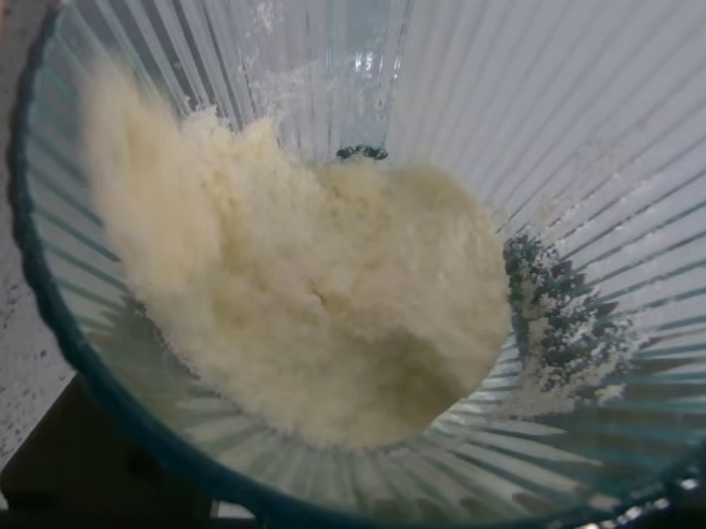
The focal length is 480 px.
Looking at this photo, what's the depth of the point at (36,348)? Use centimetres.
18.7 cm
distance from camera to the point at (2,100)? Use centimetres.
15.9 cm
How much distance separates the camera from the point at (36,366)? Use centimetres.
18.8 cm
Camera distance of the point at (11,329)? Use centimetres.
17.5 cm
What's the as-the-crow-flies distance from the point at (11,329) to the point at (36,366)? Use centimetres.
2.2 cm
